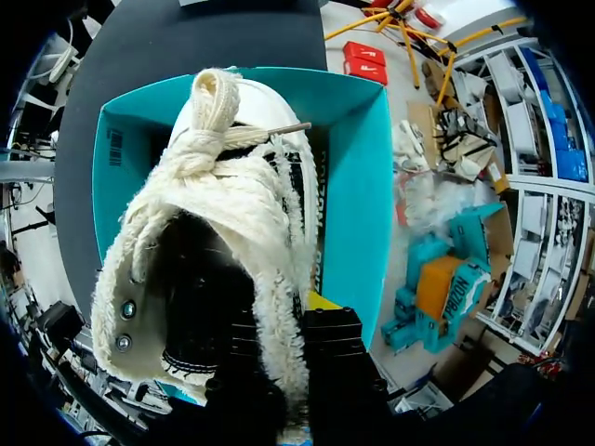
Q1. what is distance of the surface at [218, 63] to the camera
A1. 9.5 in

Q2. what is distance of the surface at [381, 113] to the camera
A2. 6.1 in

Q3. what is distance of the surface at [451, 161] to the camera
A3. 40.0 in

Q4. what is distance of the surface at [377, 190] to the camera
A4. 6.9 in

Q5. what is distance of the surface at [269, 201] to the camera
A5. 2.7 in

